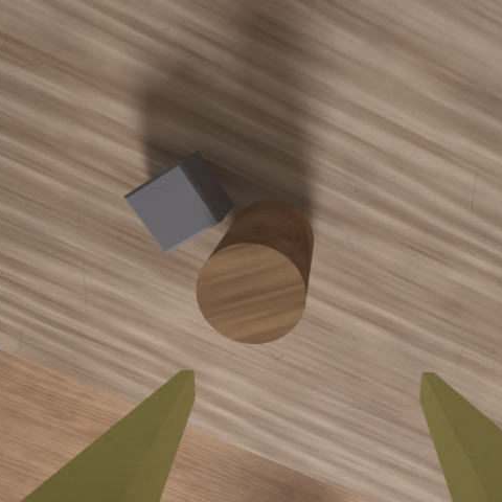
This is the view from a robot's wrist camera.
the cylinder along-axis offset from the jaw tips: 4cm.
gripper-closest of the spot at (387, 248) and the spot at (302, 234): The spot at (302, 234).
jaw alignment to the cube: 5cm left, 4cm up.
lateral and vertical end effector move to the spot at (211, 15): 4cm left, 11cm up.
